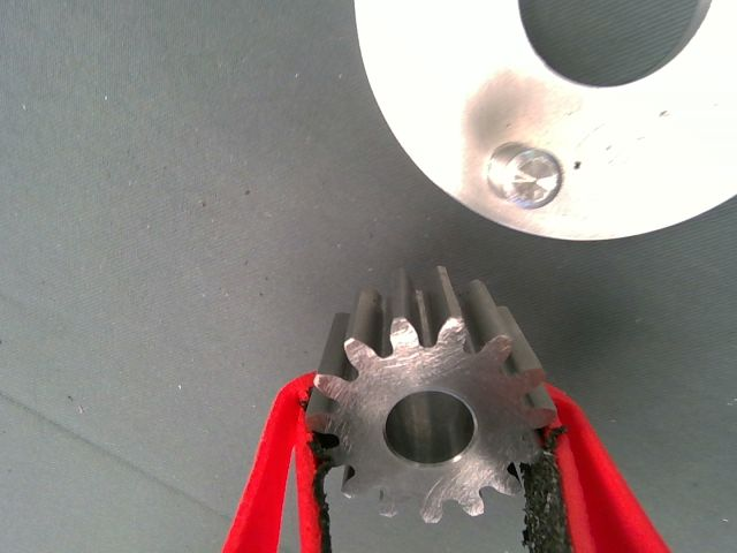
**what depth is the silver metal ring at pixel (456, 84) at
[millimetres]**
125

